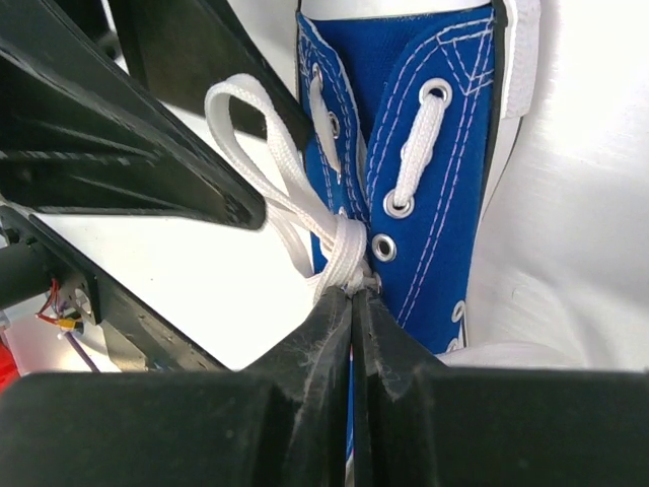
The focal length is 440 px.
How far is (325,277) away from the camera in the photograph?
0.483 ft

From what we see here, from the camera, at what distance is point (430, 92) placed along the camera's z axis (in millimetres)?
126

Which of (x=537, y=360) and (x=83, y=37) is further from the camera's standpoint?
(x=537, y=360)

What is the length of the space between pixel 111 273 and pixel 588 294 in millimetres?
423

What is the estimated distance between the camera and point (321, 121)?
15.7cm

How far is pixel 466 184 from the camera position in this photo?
0.438 feet

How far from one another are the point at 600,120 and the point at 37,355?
2.927 ft

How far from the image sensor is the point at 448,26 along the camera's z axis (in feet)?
0.39

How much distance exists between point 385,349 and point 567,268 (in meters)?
0.11

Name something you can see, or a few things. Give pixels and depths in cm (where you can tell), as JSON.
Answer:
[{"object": "shoe", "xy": [439, 203], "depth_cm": 13.4}, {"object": "white lace", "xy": [339, 250]}]

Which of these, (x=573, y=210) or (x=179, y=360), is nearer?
(x=573, y=210)

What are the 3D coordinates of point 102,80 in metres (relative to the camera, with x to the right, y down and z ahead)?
(-0.056, -0.042, 0.116)

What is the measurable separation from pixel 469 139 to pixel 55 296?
20.93 inches

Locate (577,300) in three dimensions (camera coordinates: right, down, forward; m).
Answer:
(0.098, 0.022, 0.161)

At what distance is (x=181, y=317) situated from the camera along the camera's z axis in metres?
0.38

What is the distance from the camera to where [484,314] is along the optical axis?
0.19m

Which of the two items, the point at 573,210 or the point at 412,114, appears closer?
the point at 412,114

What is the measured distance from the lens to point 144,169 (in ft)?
0.46
